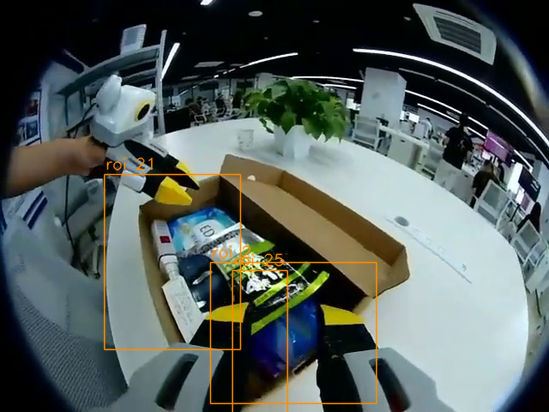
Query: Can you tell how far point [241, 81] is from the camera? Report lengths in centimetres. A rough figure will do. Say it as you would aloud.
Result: four hundred eighty-three centimetres
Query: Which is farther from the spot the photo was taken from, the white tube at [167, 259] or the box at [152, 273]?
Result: the white tube
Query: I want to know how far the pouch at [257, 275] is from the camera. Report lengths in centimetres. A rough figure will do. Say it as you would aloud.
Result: seventeen centimetres
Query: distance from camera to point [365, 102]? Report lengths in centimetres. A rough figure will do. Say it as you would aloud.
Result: three hundred ninety-eight centimetres
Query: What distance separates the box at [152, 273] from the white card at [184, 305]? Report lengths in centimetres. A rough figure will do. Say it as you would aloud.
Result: five centimetres
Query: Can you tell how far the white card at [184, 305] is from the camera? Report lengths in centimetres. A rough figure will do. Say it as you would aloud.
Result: fourteen centimetres
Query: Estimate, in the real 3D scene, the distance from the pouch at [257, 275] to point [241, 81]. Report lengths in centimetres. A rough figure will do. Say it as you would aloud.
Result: six hundred ninety-three centimetres
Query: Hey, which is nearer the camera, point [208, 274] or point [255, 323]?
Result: point [255, 323]
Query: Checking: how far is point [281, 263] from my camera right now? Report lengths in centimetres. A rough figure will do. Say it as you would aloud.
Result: nineteen centimetres
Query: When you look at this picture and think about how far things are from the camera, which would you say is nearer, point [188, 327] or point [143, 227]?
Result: point [188, 327]
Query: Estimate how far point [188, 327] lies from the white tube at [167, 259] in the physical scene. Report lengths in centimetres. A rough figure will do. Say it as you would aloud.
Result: ten centimetres
